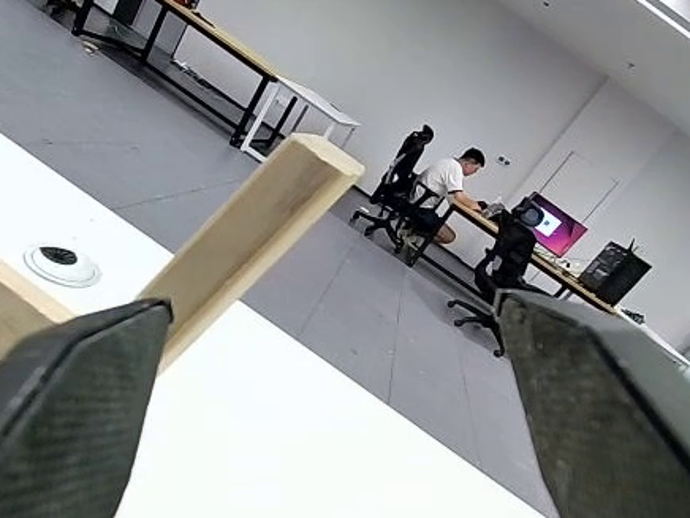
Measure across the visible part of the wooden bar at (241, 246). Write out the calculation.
True span ≈ 2.3 cm
Edges: (212, 218), (265, 269)
Span in the image = sqrt((265 - 212)^2 + (269 - 218)^2) = 74 px
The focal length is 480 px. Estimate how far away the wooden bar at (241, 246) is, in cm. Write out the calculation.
Distance = focal length * true span / span in the image = 480 * 2.3 / 74 = 14.9 cm
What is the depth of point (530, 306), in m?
0.086
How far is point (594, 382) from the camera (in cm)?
6.7
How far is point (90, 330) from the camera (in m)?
0.073
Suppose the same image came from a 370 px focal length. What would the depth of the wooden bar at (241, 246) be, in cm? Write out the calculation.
Distance = focal length * true span / span in the image = 370 * 2.3 / 74 = 11.5 cm
